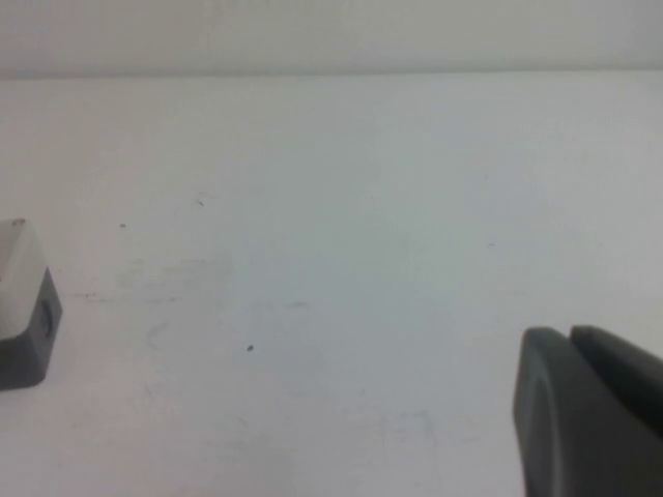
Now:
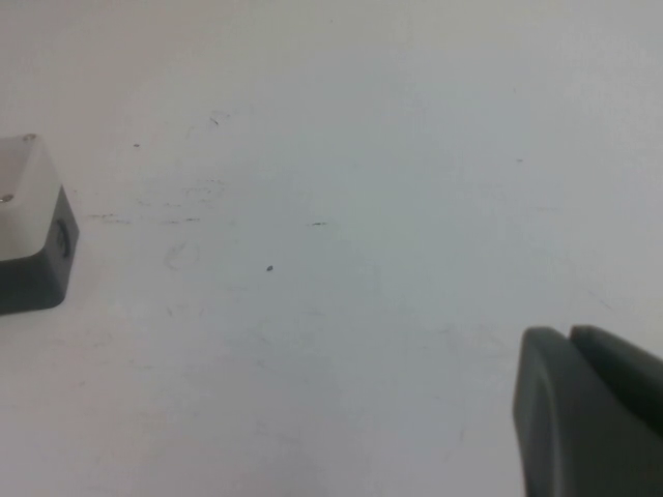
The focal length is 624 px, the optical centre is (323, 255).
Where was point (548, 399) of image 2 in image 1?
on the gripper
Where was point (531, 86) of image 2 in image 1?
[496, 173]
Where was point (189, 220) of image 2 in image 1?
[170, 299]
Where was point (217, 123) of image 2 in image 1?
[199, 205]
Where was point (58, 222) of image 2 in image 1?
[42, 302]
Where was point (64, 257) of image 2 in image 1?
[47, 336]
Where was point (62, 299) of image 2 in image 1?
[43, 378]
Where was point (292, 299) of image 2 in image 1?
[269, 378]
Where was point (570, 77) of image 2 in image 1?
[532, 164]
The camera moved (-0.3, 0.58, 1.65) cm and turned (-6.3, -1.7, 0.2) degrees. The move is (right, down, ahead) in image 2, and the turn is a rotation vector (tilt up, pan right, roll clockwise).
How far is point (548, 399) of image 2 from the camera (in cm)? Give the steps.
Match in image 1: it moves with the camera, so can't triangulate
Depth by eye ≈ 7.6 cm
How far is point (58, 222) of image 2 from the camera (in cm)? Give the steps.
Match in image 1: (42, 302)
Lens distortion: small
Corrected for the turn = (42, 302) rotated by (6.3, 1.7, -0.2) degrees = (65, 234)
Disparity in y = 234 - 222 = 12 px
Pixels from centre = 234 - 255 = -21 px
Depth = (focal length * move down - pixels from centre * move ahead) / disparity = (624 * 0.58 - (-21) * 1.65) / 12 = (361.92 - (-34.65)) / 12 = 396.57 / 12 = 33.0 cm
